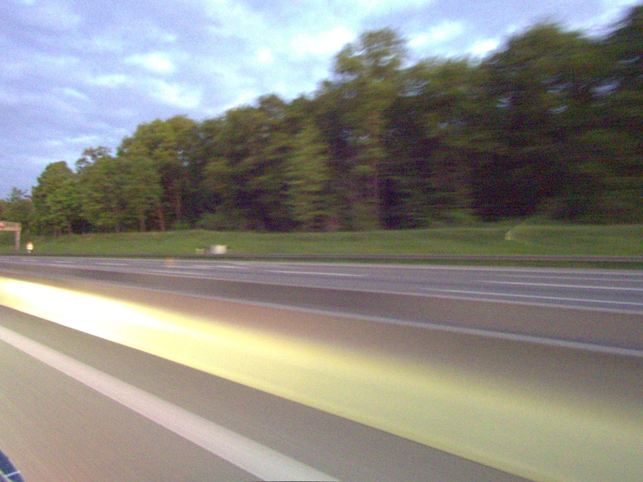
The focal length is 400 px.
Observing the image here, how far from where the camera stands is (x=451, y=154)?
4665 cm

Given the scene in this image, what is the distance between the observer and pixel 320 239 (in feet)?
137

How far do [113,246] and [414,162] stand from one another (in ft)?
163

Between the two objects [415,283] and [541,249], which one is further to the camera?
[541,249]

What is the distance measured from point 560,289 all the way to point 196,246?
45.6 meters

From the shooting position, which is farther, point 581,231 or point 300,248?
point 300,248

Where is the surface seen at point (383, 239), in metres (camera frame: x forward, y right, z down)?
(37.45, 5.62, -0.09)

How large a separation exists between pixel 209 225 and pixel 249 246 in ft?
65.9

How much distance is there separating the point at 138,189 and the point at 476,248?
174 ft

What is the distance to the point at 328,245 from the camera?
39747 mm

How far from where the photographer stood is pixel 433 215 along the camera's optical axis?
48232 millimetres

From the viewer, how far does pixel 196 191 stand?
69.9 meters

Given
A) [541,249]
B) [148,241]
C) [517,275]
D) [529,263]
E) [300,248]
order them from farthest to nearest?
1. [148,241]
2. [300,248]
3. [541,249]
4. [529,263]
5. [517,275]

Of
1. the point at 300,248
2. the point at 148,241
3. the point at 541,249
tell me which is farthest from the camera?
the point at 148,241

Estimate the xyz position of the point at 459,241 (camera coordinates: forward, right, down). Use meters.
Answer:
(33.07, 11.10, 0.00)

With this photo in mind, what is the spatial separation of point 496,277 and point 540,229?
15.4 metres

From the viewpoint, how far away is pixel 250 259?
133 feet

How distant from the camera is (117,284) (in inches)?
367

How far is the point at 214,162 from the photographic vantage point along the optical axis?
63.4 metres

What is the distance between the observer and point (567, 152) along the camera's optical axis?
120 ft

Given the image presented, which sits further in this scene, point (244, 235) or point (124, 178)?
point (124, 178)

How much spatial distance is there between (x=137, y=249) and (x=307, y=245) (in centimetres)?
3142

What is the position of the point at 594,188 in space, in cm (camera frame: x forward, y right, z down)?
(3400, 2214, -417)
